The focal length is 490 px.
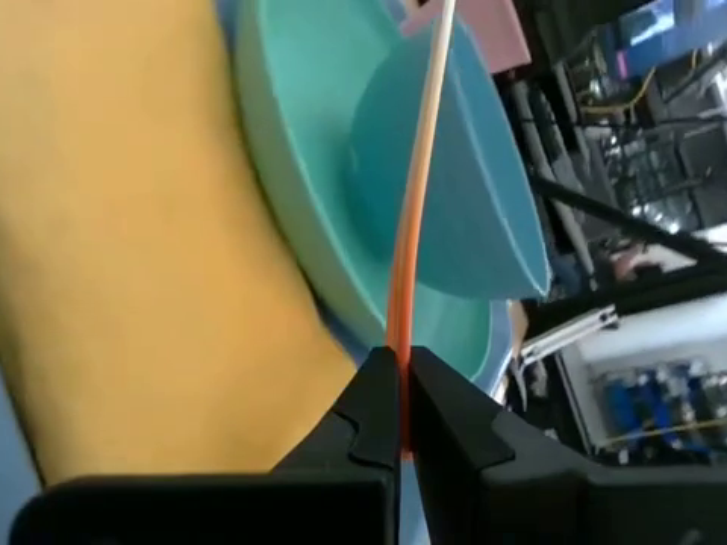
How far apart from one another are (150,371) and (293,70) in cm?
16.9

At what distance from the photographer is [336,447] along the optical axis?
63 mm

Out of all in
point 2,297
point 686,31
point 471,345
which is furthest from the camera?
point 686,31

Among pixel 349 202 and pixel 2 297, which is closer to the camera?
pixel 2 297

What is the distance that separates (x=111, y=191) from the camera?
0.418 ft

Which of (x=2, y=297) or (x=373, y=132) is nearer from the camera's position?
(x=2, y=297)

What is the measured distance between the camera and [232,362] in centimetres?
15.0

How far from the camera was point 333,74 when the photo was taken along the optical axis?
0.913 feet

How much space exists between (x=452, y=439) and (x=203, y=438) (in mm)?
88

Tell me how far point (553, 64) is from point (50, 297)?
0.66 m

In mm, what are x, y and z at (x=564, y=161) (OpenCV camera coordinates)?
(398, -221, 985)

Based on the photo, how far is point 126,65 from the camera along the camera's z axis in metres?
0.14

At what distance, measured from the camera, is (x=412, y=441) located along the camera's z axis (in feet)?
0.30

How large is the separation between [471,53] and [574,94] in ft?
3.92

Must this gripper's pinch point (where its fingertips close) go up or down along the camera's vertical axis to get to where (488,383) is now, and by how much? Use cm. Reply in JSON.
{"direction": "down", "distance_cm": 5.6}

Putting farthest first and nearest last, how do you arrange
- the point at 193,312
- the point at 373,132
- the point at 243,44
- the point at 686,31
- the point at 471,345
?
1. the point at 686,31
2. the point at 471,345
3. the point at 373,132
4. the point at 243,44
5. the point at 193,312

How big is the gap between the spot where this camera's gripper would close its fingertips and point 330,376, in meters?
0.09

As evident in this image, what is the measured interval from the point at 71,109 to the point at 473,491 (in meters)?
0.13

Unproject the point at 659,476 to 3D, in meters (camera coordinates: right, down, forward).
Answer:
(0.021, 0.015, 0.036)

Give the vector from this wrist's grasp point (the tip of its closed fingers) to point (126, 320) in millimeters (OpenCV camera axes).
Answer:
(-67, -8, 12)

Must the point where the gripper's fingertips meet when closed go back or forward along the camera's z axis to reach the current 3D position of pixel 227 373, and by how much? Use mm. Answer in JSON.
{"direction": "forward", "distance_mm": 38}

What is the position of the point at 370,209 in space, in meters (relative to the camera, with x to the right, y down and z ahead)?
(0.003, -0.030, 0.234)

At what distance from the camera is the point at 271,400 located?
0.527 feet

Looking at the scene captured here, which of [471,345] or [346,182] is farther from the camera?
[471,345]

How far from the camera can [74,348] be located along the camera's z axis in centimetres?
10.5

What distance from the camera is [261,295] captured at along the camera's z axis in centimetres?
17.5

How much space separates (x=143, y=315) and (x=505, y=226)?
0.445ft
